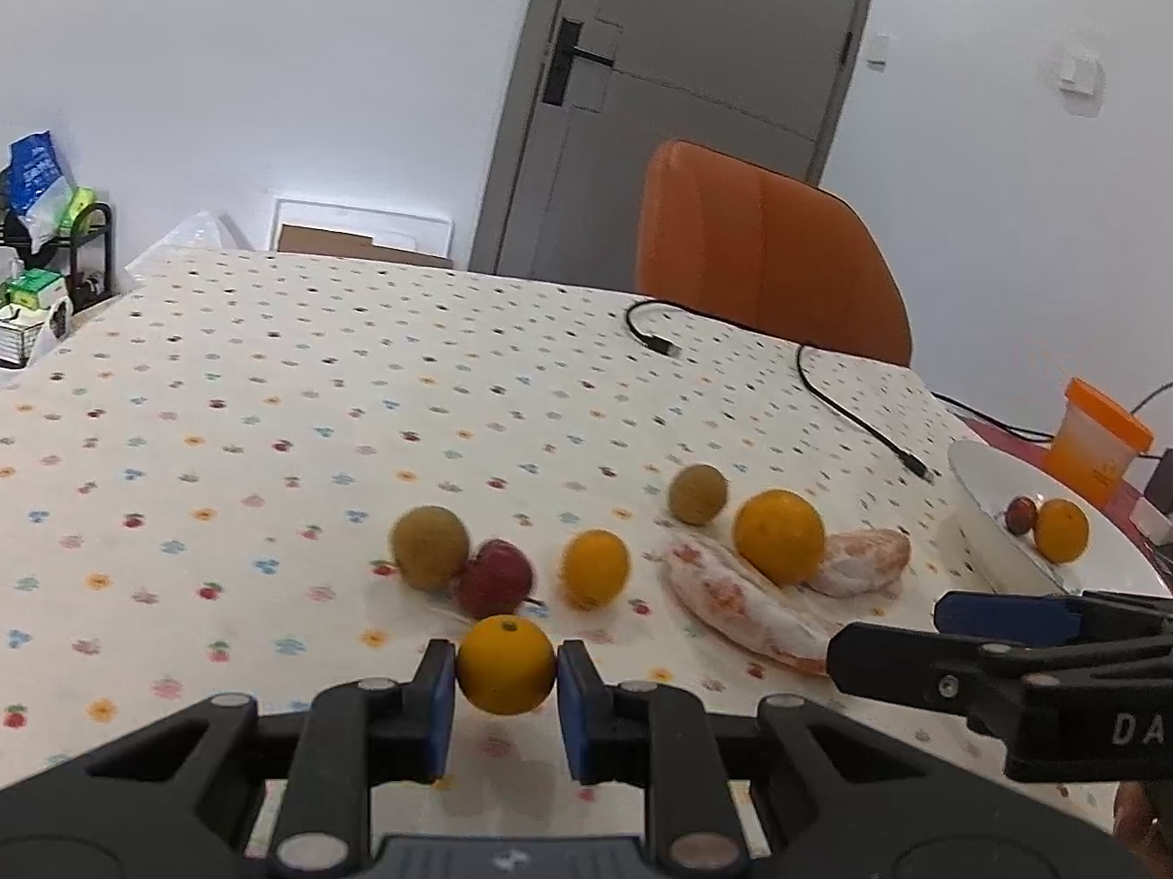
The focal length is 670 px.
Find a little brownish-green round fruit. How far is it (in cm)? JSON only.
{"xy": [429, 536], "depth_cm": 20.1}
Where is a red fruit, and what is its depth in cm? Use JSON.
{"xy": [494, 585], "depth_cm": 20.0}
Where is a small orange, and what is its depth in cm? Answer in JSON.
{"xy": [1063, 532], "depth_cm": 31.7}
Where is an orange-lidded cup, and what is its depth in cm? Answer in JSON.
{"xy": [1073, 463], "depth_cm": 43.3}
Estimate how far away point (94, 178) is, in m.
1.400
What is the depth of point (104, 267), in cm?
151.6
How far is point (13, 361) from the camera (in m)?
1.217
